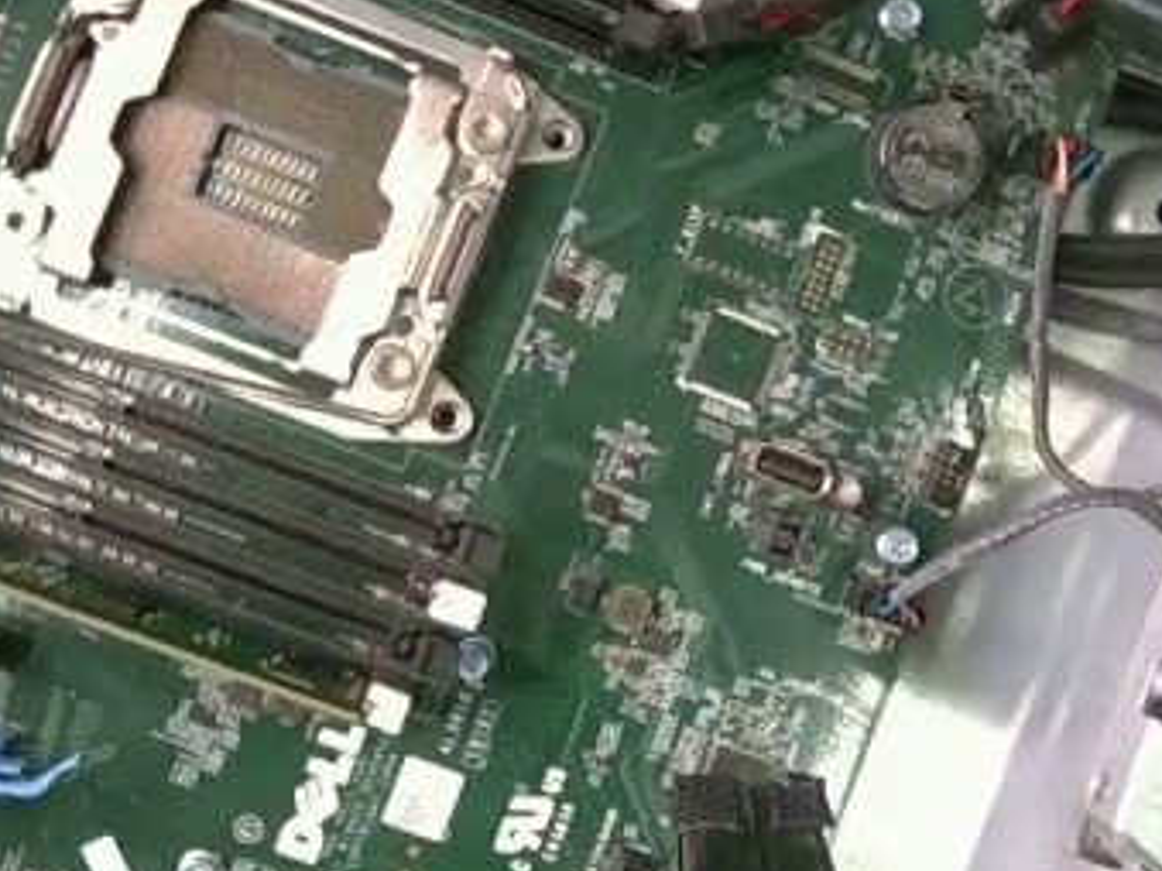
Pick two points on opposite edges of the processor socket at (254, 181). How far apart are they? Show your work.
Physical size ≈ 8.5 cm
Edge pixels: (24, 91), (474, 267)
Size in pixels = √((474 - 24)² + (267 - 91)²) = 483 px
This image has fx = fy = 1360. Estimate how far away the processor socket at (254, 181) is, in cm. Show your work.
Depth = focal length × physical size / size in pixels = 1360 × 8.5 / 483 = 23.9 cm
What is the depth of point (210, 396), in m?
0.24
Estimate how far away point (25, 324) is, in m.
0.24
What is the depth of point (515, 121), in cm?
24.6
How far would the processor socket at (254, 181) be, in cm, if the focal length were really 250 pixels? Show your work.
Depth = focal length × physical size / size in pixels = 250 × 8.5 / 483 = 4.4 cm
